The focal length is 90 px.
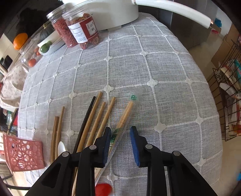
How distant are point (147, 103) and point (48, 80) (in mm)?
246

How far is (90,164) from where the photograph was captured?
5.7 centimetres

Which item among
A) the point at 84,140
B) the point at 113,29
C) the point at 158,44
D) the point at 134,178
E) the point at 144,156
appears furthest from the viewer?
the point at 113,29

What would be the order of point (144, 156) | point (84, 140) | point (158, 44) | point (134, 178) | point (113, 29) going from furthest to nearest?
1. point (113, 29)
2. point (158, 44)
3. point (84, 140)
4. point (134, 178)
5. point (144, 156)

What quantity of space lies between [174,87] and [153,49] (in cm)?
9.1

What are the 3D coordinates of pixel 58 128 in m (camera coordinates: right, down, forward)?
(-0.117, 0.041, 0.141)

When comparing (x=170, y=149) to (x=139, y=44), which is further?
(x=139, y=44)

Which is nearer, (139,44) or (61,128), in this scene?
(61,128)

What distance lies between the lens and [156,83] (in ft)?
0.444

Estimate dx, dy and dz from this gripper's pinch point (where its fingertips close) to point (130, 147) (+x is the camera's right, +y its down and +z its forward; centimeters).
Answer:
(1.2, 2.0, -1.2)

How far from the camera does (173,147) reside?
10.6cm

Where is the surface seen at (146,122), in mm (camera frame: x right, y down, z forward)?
(35, 23, 124)

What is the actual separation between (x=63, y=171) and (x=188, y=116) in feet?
0.532

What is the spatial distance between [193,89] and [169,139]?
94 millimetres

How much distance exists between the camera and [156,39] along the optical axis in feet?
0.537

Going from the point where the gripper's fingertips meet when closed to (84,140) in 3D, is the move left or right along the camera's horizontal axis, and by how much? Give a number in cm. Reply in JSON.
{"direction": "left", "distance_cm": 5.8}

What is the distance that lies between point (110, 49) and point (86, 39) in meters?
0.063

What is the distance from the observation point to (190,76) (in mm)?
129

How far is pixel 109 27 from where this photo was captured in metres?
0.184

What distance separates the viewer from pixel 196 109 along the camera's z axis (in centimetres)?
11.2

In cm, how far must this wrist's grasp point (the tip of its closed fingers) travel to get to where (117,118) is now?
2.0

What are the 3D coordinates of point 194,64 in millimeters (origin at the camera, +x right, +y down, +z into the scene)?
(150, -85, 132)

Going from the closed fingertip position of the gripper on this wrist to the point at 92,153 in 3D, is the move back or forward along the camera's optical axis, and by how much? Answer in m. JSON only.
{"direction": "back", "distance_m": 0.059}

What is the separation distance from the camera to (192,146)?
9.8 centimetres

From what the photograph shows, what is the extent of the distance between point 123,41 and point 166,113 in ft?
0.594

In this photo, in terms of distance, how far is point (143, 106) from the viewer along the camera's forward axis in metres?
0.130

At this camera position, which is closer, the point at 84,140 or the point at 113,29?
the point at 84,140
